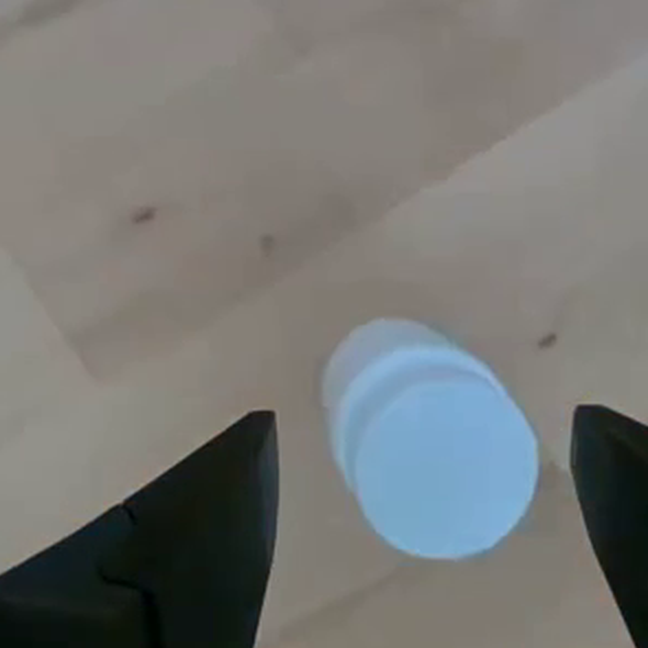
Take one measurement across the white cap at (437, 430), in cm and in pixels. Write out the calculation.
Actual span ≈ 3.6 cm
Opposite edges: (345, 479), (506, 394)
Span in the image = sqrt((506 - 345)^2 + (479 - 394)^2) = 182 px
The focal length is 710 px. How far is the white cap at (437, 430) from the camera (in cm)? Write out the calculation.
Depth = focal length * actual span / span in the image = 710 * 3.6 / 182 = 14.0 cm
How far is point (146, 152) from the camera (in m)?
0.196
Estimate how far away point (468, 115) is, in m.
0.204
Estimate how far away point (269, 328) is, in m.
0.204
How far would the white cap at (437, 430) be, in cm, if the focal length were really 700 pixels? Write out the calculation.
Depth = focal length * actual span / span in the image = 700 * 3.6 / 182 = 13.8 cm
